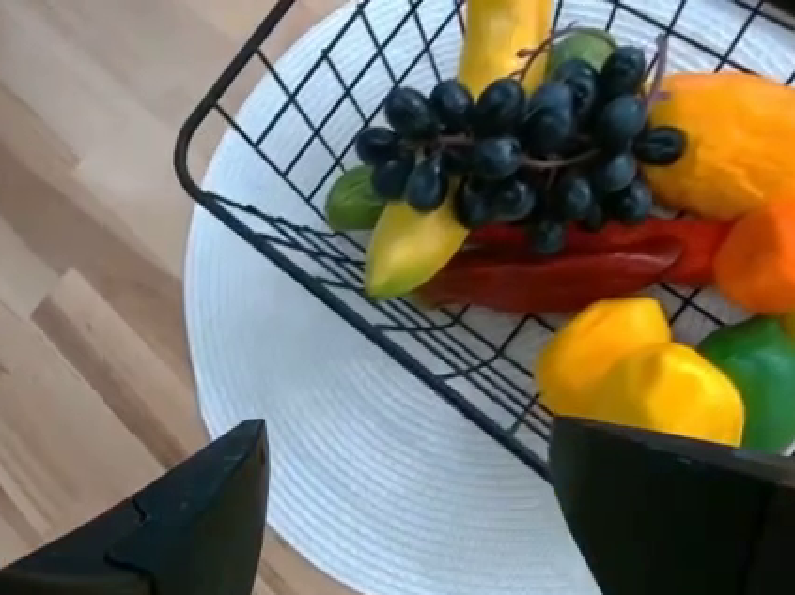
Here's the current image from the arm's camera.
### up or down in the picture so the gripper points at the mango at pixel (767,139)
up

### Estimate the distance from the camera to the mango at pixel (767,139). [centimeters]
25.0

### Horizontal alignment with the mango at pixel (767,139) requires moving which way, left or right?
right

